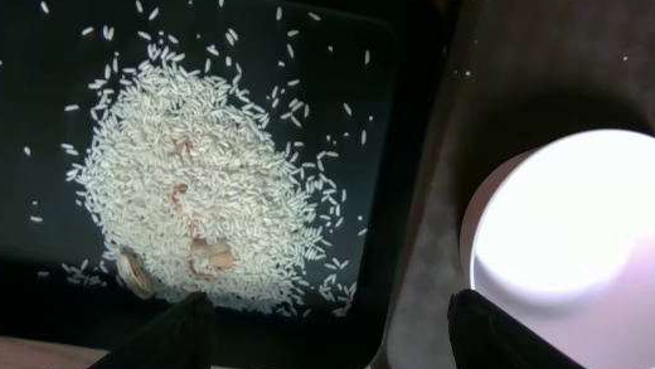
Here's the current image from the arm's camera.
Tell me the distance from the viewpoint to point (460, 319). 9.2 cm.
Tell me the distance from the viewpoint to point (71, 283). 22.1 cm.
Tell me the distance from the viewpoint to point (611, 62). 21.8 cm.
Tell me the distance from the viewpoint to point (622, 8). 21.4 cm.
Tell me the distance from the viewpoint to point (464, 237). 21.7 cm.
